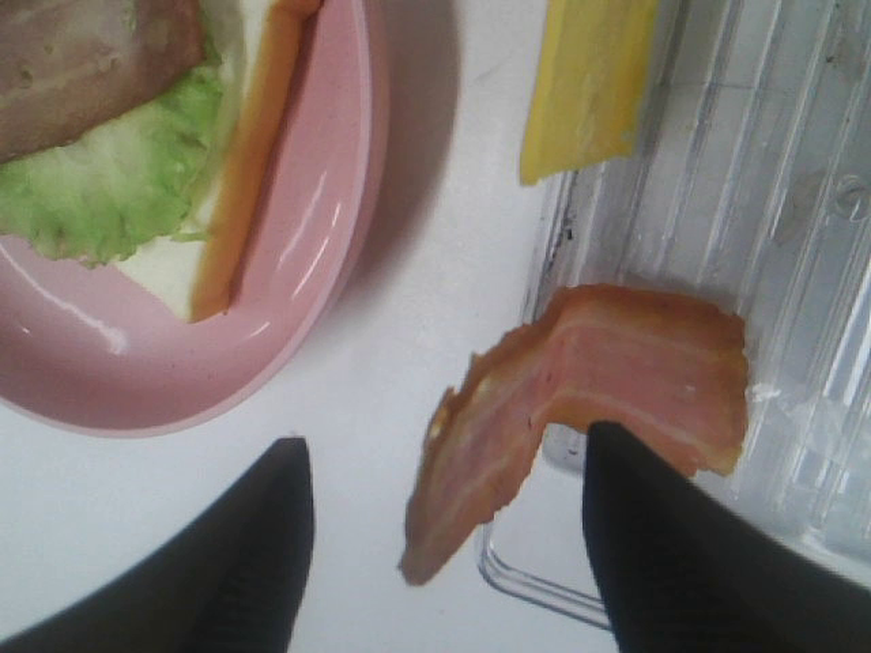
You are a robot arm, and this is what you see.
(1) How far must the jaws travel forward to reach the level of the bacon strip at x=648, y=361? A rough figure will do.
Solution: 5cm
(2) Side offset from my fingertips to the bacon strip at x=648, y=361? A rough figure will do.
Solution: right 5cm
